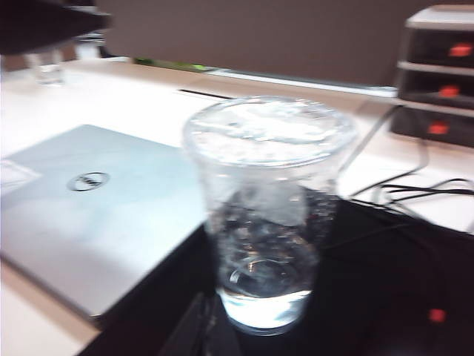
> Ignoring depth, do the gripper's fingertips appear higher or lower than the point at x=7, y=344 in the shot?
higher
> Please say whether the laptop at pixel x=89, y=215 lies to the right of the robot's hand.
no
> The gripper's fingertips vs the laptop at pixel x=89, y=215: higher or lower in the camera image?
lower
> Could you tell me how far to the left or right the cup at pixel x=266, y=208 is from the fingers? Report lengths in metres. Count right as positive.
+0.020
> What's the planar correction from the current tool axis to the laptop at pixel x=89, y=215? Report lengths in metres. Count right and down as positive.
-0.147, +0.127
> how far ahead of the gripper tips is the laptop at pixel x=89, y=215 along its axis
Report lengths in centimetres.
20.2
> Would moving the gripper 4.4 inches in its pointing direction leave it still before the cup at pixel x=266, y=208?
no
